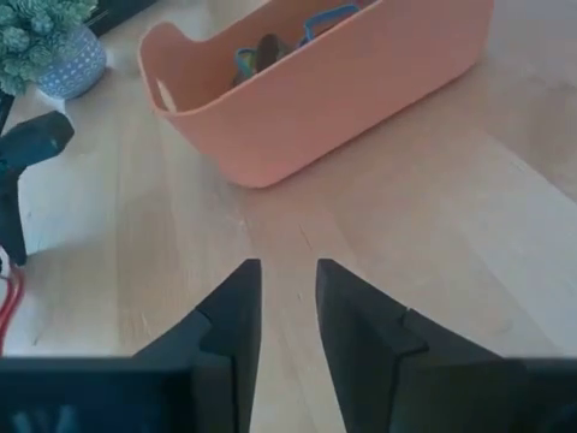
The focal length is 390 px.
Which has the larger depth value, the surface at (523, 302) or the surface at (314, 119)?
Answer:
surface at (314, 119)
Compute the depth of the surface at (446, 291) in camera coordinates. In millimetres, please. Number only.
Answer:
174
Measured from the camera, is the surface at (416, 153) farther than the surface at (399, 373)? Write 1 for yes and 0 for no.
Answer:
1
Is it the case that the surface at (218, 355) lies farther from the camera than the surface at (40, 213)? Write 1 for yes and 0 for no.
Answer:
0
